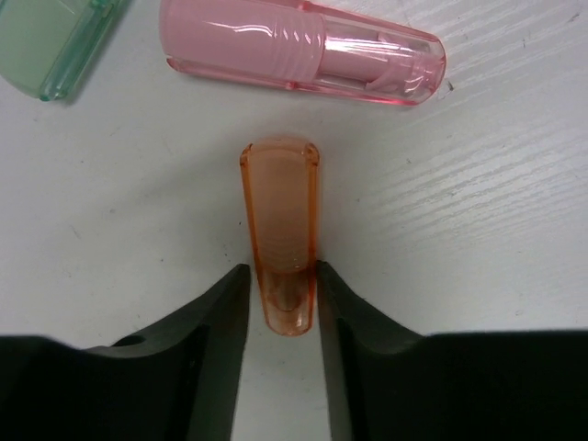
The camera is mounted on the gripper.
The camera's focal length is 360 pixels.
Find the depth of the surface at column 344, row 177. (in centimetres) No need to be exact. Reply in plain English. In camera coordinates, the surface at column 344, row 177 has a depth of 13 centimetres.
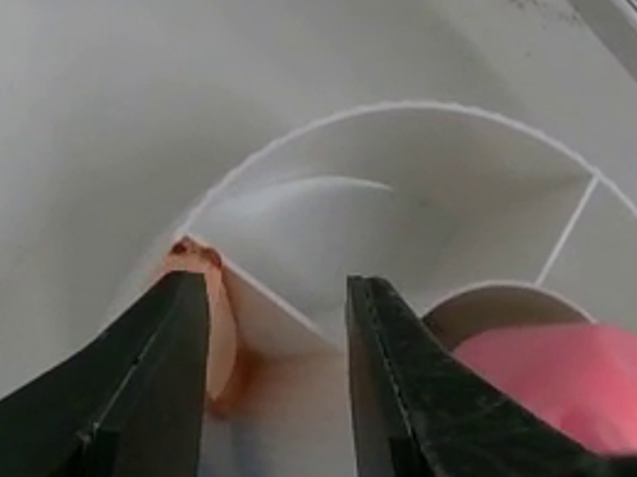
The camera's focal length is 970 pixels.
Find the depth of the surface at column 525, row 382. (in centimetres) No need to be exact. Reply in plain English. In camera coordinates, the surface at column 525, row 382 has a depth of 16 centimetres.
